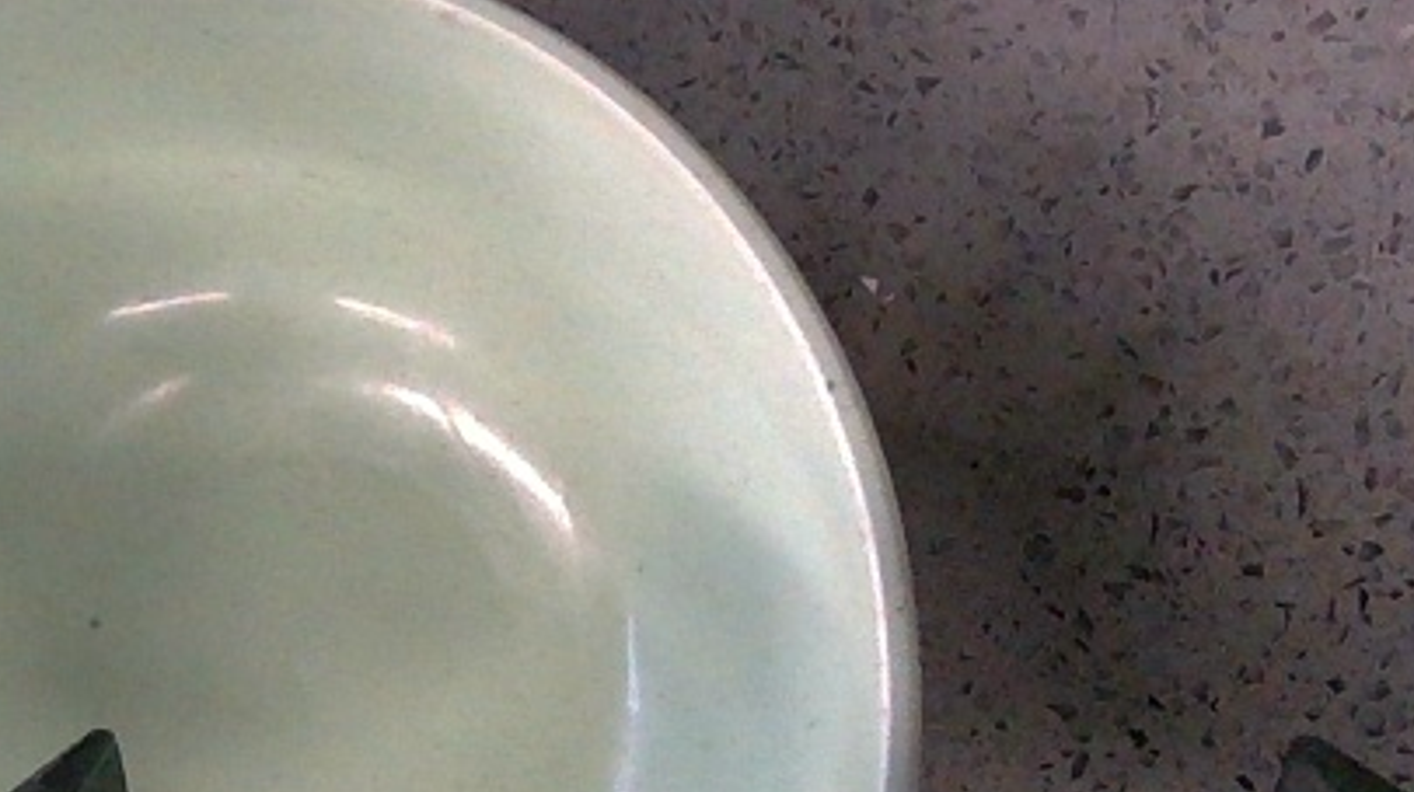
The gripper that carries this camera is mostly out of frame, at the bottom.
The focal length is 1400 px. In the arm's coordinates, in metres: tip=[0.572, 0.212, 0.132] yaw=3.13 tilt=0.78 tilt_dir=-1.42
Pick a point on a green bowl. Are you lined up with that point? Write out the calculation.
Green bowl: at (204, 347)
Where the gripper would land if lowered vertically: (704, 781)
Gap right in the image ≈ -0.061 m
Gap up in the image ≈ 0.051 m
Image right, in the arm's axes = (cos(yaw), sin(yaw)) = (cos(3.13), sin(3.13)) = (-1.000, 0.012)
Image up, in the arm's axes = (-sin(yaw), cos(yaw)) = (-0.012, -1.000)
Move = gap right × image right + gap up × image up = -0.061 × (-1.000, 0.012) + 0.051 × (-0.012, -1.000) = (0.060, -0.052) m
New position = tip + move = (0.572, 0.212) + (0.060, -0.052) = (0.632, 0.160) m
Distance to move = √(0.060² + (-0.052)²) = 0.079 m
Lined up (within 0.02 m)? 0.079 ≥ 0.02, so no
